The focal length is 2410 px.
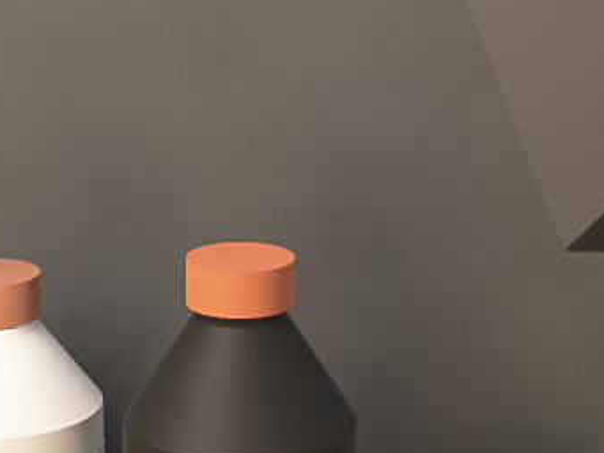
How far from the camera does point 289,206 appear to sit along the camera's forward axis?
2.524 feet

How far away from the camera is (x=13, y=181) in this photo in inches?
30.98

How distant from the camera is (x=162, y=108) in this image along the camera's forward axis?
30.30 inches

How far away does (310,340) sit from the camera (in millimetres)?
780

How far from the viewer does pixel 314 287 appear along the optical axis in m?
0.775

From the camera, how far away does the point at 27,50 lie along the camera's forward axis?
2.540ft

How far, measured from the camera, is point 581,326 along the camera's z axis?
0.759 m
